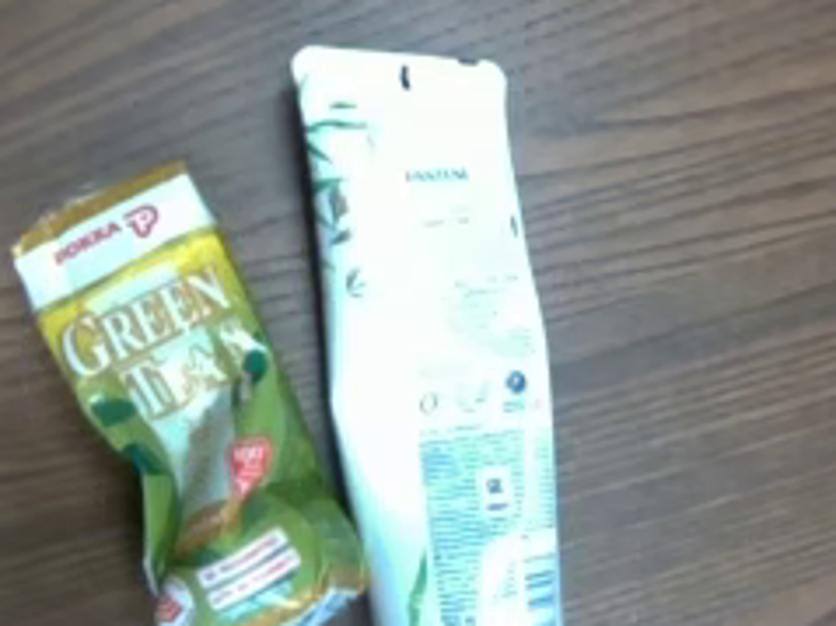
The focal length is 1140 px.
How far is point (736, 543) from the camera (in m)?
0.357
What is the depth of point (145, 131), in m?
0.352
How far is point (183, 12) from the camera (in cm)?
35.9
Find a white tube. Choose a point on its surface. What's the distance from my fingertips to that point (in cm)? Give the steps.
Where the fingertips would meet: pixel (406, 567), depth ~ 9.5 cm
White tube: pixel (438, 375), depth ~ 31.9 cm
Ahead = object depth - fingertip depth = 31.9 - 9.5 = 22.4 cm
Right of the fingertips ~ 0.7 cm
Down from the fingertips ~ 2.5 cm
Total distance = sqrt(ahead**2 + right**2 + down**2) = sqrt(22.4**2 + 0.7**2 + 2.5**2) = 22.5 cm
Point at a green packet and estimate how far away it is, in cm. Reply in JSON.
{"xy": [253, 561], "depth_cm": 28.2}
